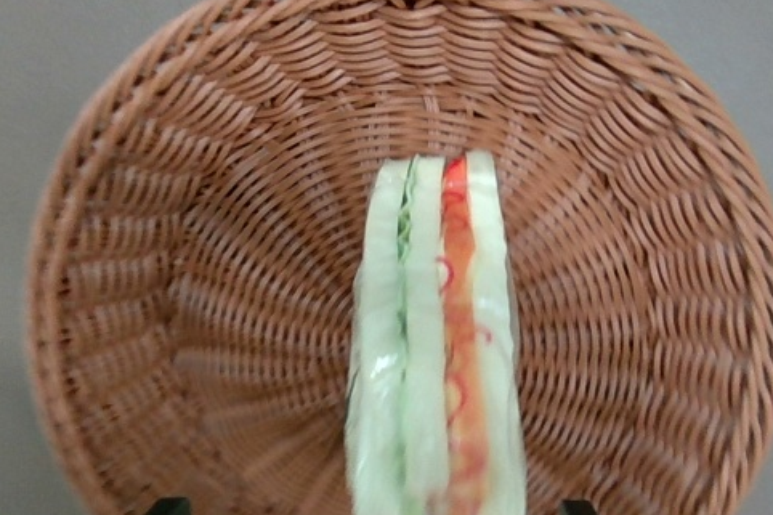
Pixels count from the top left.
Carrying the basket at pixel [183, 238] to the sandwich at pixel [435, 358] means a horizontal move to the right in the frame.
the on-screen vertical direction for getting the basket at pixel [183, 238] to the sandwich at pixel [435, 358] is down
